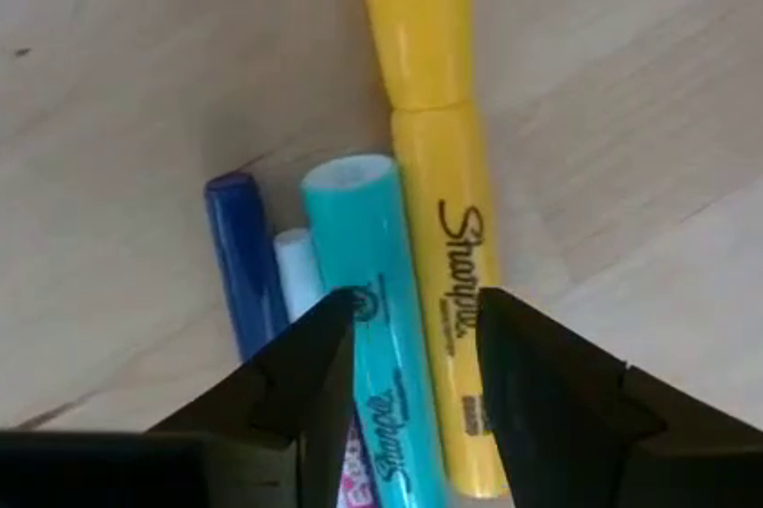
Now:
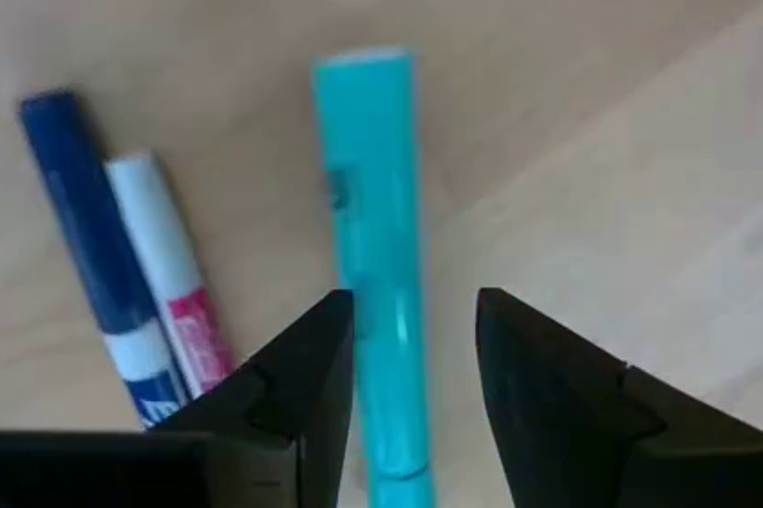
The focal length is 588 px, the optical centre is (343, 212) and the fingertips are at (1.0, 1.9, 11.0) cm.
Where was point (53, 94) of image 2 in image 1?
[240, 179]
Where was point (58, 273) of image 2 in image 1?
[213, 330]
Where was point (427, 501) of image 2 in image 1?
out of view
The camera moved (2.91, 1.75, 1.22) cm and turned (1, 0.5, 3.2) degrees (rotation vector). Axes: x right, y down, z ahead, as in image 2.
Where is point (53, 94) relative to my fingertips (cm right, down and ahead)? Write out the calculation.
In image 1: (240, 179)
Lens distortion: small
Corrected for the turn = (240, 179) rotated by (-1, -0.5, -3.2) degrees = (233, 195)
Disparity in x = 233 - 53 = 180 px
Pixels from centre = 233 - 343 = -110 px
Depth = (focal length * move right - pixels from centre * move ahead) / disparity = (588 * 2.91 - (-110) * 1.22) / 180 = (1711.08 - (-134.2)) / 180 = 1845.28 / 180 = 10.3 cm
Right of the camera = (x - centre x) * depth / focal length = (53 - 343) * 10.3 / 588 = -5.1 cm
Down from the camera = (y - centre y) * depth / focal length = (94 - 212) * 10.3 / 588 = -2.1 cm
Offset = (right, down, depth) - fingertips = (-5.1, -2.1, 10.3) - (1.0, 1.9, 11.0) = (-6.1, -4.0, -0.7) cm
Between the fingers? no
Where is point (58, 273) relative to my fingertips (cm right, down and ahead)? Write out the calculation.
In image 1: (213, 330)
Lens distortion: small
Corrected for the turn = (213, 330) rotated by (-1, -0.5, -3.2) degrees = (214, 348)
Disparity in x = 214 - 58 = 156 px
Pixels from centre = 214 - 343 = -129 px
Depth = (focal length * move right - pixels from centre * move ahead) / disparity = (588 * 2.91 - (-129) * 1.22) / 156 = (1711.08 - (-157.38)) / 156 = 1868.46 / 156 = 12.0 cm
Right of the camera = (x - centre x) * depth / focal length = (58 - 343) * 12.0 / 588 = -5.8 cm
Down from the camera = (y - centre y) * depth / focal length = (273 - 212) * 12.0 / 588 = 1.2 cm
Offset = (right, down, depth) - fingertips = (-5.8, 1.2, 12.0) - (1.0, 1.9, 11.0) = (-6.8, -0.7, 1.0) cm
Between the fingers? no
